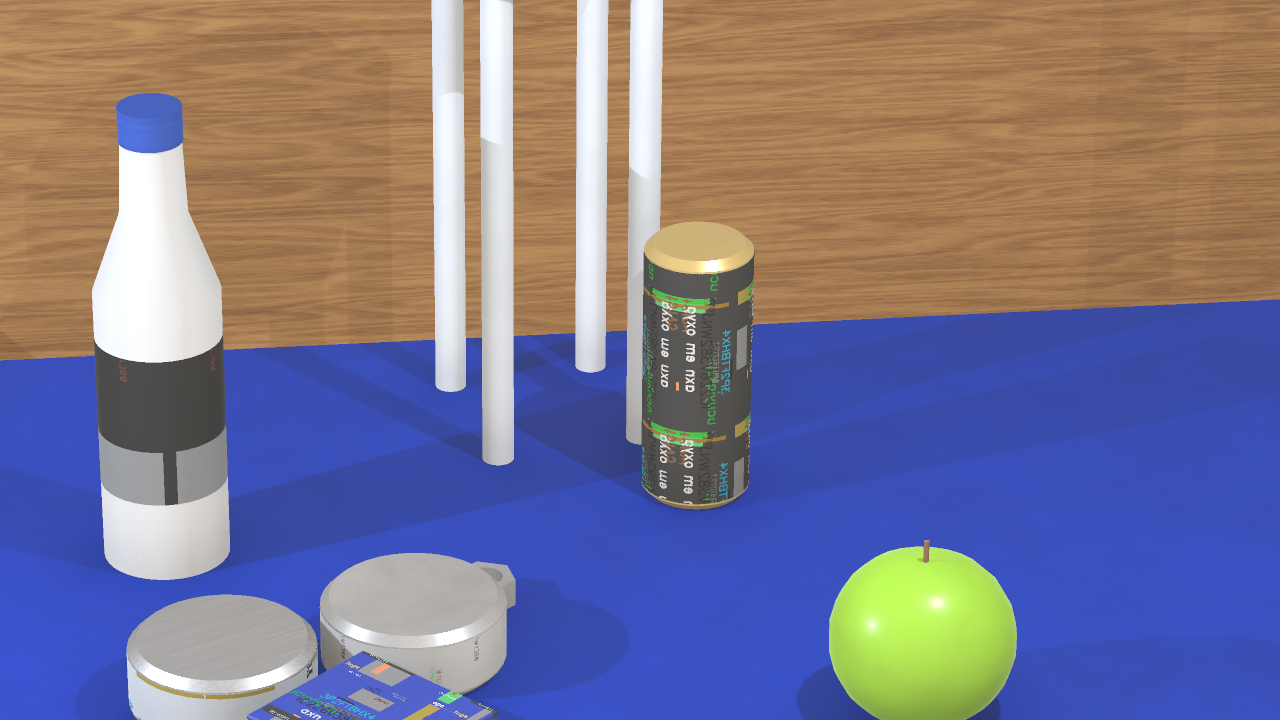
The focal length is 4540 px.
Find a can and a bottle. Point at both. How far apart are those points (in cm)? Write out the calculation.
Can: at (697, 364), depth ≈ 217.5 cm
Bottle: at (159, 363), depth ≈ 209.6 cm
Difference across the image ≈ 25.0 cm
Depth difference = 217.5 − 209.6 = 7.9 cm
Total distance = √(difference across the image² + depth difference²) = √(25.0² + 7.9²) = 26.2 cm
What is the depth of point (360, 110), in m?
2.500
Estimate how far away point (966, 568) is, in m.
2.011
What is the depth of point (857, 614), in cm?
200.2
